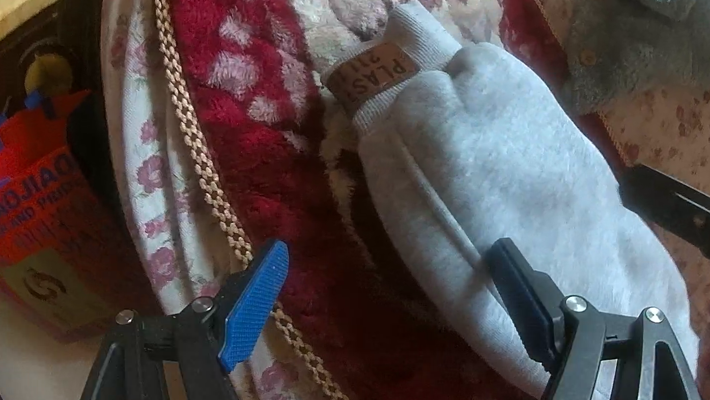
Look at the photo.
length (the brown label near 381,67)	45 mm
